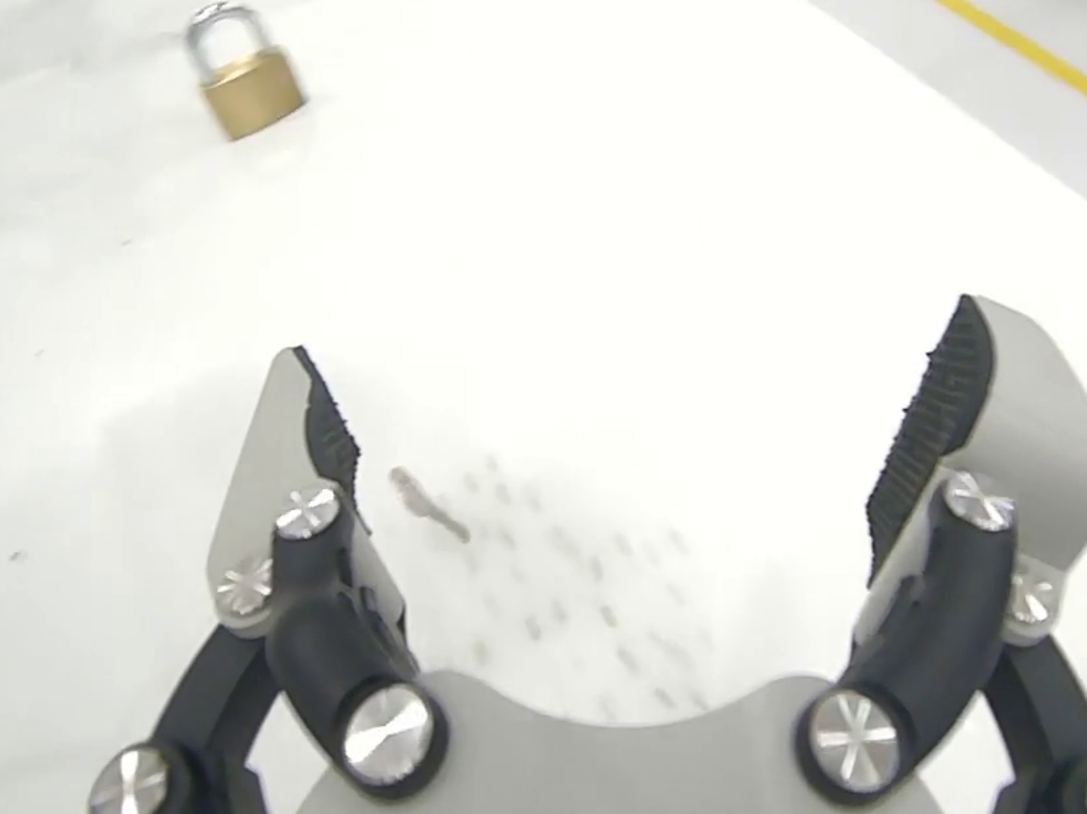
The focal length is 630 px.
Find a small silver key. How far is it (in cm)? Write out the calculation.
Position in the image: (425, 505)
Opposite edges: (390, 472), (461, 541)
Span in pixels = sqrt((461 - 390)**2 + (541 - 472)**2) = 99 px
True span ~ 3.7 cm
Distance from the camera = focal length * true span / span in pixels = 630 * 3.7 / 99 = 23.5 cm
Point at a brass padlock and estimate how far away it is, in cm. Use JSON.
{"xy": [244, 82], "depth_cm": 30.6}
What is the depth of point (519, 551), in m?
0.214
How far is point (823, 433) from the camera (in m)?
0.246
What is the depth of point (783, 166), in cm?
32.8
